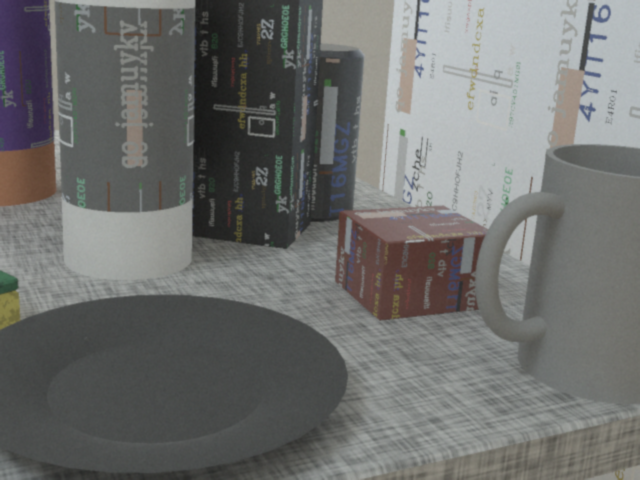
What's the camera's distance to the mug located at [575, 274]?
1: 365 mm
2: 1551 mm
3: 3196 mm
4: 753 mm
1
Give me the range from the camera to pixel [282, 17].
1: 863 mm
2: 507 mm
2
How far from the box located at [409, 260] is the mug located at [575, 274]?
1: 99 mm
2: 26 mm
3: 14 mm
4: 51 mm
1
